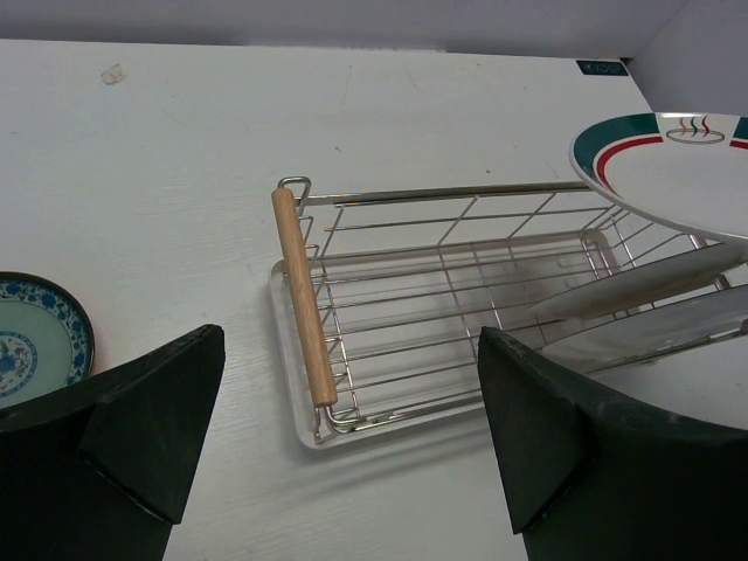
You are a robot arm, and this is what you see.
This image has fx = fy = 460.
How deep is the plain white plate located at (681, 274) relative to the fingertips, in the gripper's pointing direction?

13.8 cm

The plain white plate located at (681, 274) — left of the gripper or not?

No

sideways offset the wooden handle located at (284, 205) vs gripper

Left: 4.9 cm

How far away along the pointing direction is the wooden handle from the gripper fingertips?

14.8 cm

